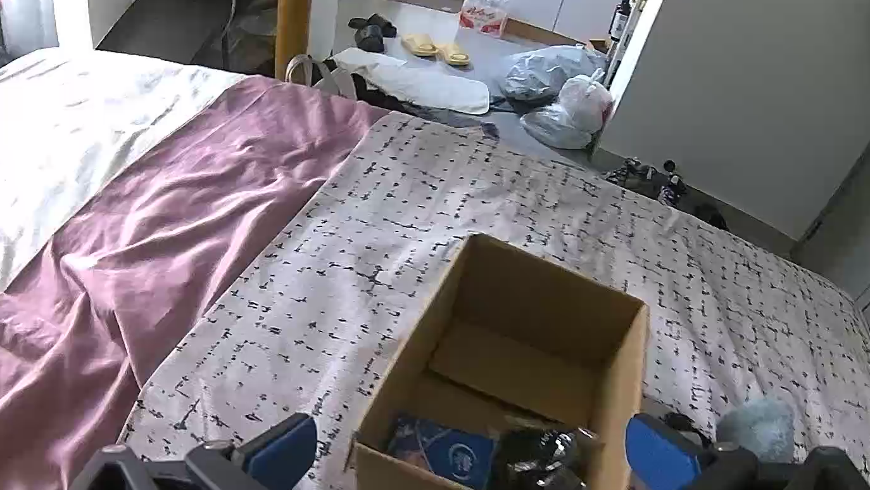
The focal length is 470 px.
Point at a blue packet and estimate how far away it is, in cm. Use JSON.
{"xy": [453, 455], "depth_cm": 30.3}
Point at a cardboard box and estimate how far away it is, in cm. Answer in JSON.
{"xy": [516, 329], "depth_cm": 40.5}
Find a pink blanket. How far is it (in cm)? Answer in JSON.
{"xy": [157, 217], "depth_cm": 42.3}
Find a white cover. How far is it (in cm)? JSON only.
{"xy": [308, 329], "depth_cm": 37.8}
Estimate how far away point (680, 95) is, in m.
1.31
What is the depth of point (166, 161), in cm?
48.6
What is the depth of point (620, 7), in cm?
142.7
